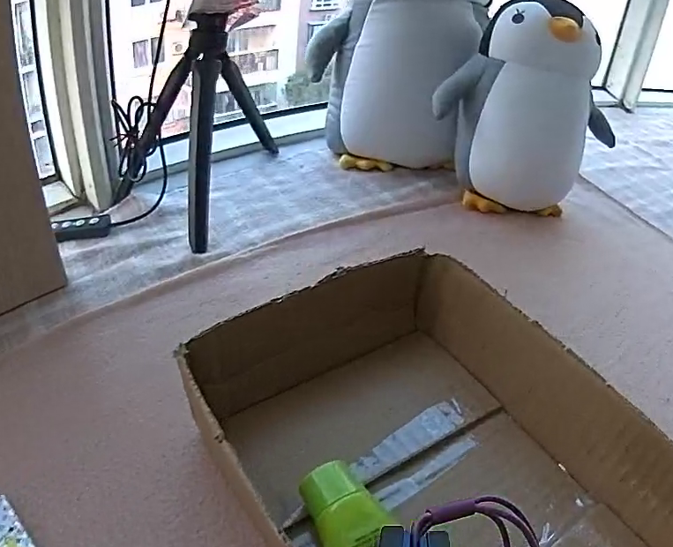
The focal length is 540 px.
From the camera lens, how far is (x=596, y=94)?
2.934 feet

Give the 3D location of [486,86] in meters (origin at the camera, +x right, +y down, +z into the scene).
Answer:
(0.125, -0.171, 0.450)

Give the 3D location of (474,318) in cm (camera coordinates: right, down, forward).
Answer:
(8.3, 2.6, 31.7)

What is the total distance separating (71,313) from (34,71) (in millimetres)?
253

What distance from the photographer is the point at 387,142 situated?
1.775ft

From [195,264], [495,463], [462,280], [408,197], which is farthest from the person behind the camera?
[408,197]

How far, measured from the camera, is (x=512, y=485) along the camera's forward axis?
0.26 meters

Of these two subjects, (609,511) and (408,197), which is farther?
(408,197)

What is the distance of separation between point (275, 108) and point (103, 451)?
45.4 cm

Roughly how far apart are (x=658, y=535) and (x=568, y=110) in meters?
0.36

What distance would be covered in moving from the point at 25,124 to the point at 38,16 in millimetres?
142

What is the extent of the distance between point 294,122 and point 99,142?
0.24 meters

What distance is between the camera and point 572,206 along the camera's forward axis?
532 millimetres

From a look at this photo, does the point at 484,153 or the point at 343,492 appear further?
the point at 484,153

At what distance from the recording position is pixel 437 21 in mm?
485

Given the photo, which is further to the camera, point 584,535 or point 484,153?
point 484,153

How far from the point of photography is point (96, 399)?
311 millimetres

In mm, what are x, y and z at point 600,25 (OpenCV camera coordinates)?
(434, -469, 814)

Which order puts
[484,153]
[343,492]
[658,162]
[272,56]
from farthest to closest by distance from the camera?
1. [658,162]
2. [272,56]
3. [484,153]
4. [343,492]

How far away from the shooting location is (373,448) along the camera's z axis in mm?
281

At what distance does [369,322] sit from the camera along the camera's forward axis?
1.087 feet

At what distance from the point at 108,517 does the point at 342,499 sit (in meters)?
0.13

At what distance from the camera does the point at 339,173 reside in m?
0.56
